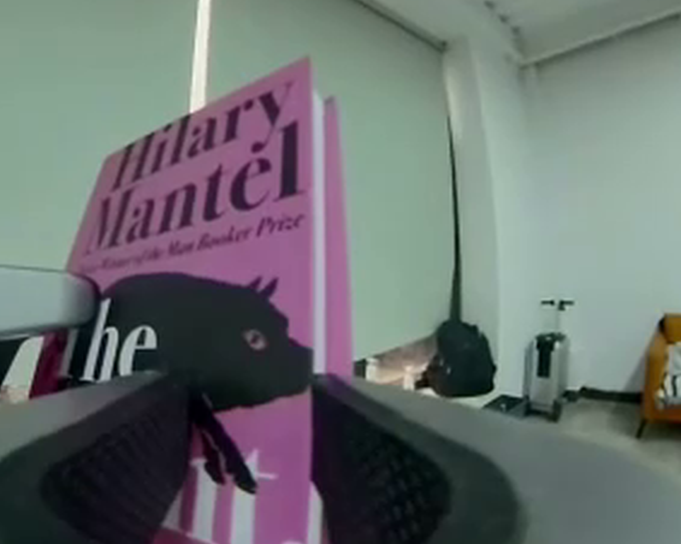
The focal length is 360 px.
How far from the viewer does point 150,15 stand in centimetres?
93.2

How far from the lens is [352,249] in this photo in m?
1.647

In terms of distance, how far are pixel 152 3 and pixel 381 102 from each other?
123.8 centimetres

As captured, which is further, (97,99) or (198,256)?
(97,99)

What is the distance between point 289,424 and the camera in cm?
10.9

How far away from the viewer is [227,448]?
109 millimetres

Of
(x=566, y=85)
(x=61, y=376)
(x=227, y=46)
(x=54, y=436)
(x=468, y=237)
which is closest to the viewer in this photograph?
(x=54, y=436)

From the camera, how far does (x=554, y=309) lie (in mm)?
2819

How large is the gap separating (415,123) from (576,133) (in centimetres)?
165.3

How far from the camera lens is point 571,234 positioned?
275.1 centimetres

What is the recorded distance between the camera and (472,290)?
2316mm

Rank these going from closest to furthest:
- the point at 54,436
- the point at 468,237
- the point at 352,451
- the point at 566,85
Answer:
the point at 54,436 → the point at 352,451 → the point at 468,237 → the point at 566,85

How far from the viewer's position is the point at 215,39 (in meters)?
1.116

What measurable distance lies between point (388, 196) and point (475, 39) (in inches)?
58.79

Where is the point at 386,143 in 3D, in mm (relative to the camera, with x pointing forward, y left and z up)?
(1827, -255, 660)

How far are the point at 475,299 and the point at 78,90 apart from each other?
2319mm

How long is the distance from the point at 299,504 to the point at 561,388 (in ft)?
9.955

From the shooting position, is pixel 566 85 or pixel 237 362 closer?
pixel 237 362

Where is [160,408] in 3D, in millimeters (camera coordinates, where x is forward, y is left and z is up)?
(95, 49, -41)

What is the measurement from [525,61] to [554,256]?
163.2cm

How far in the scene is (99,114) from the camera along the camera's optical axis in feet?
2.826

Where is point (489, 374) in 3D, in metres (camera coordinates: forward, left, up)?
(2.093, -0.855, -0.593)
